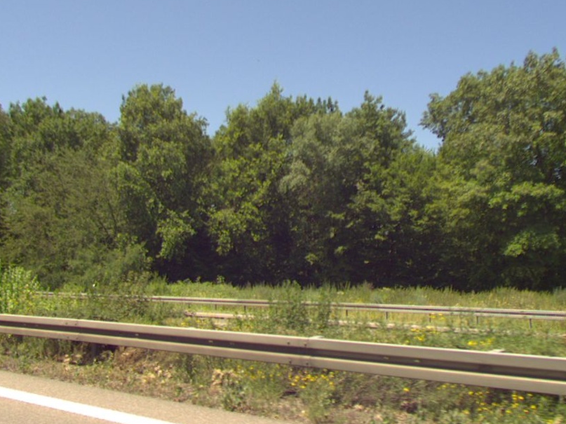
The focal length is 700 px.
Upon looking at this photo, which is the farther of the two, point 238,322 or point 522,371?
point 238,322

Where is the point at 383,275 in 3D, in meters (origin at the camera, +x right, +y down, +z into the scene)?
(8.36, 5.27, 59.49)

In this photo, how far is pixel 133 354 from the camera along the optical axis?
35.3 feet

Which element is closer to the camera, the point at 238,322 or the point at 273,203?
the point at 238,322

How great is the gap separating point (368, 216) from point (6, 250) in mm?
29302

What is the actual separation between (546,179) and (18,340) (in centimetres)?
4984

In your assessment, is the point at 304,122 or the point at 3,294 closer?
the point at 3,294

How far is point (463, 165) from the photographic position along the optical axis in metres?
56.9

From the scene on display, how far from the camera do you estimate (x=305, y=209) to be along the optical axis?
60.0 meters

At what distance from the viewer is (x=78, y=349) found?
10.3 m

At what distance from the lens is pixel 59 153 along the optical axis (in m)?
56.8

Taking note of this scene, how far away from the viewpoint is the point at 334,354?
276 inches

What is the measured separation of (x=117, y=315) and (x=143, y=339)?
1.79m

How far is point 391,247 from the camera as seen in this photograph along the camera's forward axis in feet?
191

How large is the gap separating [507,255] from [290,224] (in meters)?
16.8

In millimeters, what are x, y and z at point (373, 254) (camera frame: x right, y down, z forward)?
(7259, 3369, 57420)

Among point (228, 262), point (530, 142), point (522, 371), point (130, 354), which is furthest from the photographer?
point (228, 262)

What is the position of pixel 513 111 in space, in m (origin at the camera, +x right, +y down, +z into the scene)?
(16.78, -7.05, 53.11)

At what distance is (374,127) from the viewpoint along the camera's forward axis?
6084cm

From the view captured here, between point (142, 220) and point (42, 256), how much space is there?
9906mm

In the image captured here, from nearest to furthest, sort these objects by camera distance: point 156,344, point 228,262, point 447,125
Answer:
1. point 156,344
2. point 228,262
3. point 447,125

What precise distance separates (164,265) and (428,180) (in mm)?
21592

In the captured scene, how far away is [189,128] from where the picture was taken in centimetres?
5643
